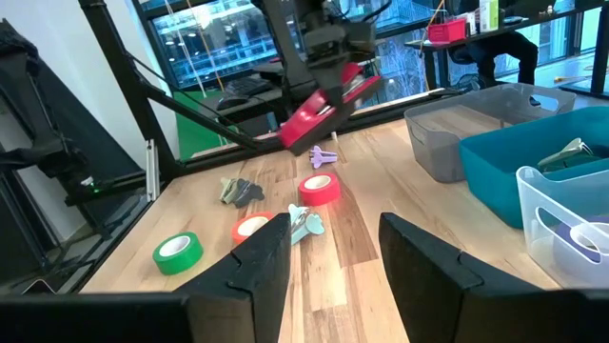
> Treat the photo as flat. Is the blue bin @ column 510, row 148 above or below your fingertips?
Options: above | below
above
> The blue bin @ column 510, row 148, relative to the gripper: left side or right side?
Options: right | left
right
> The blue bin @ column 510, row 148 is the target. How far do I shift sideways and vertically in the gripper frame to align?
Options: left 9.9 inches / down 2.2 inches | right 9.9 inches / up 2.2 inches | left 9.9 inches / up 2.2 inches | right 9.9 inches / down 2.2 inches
right 9.9 inches / down 2.2 inches
